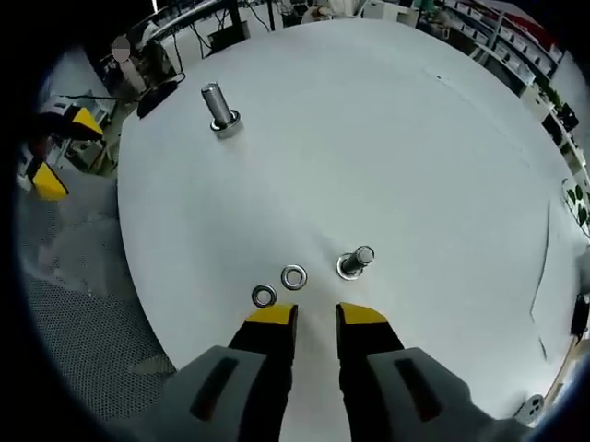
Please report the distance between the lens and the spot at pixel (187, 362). 117 mm.
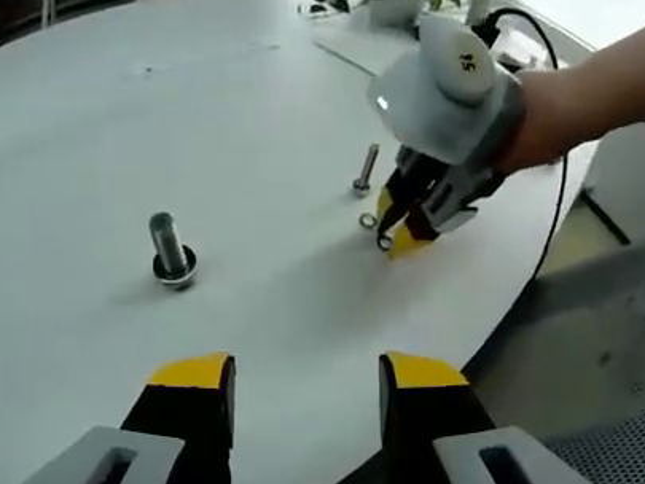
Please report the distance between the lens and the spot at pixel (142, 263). 260 mm.
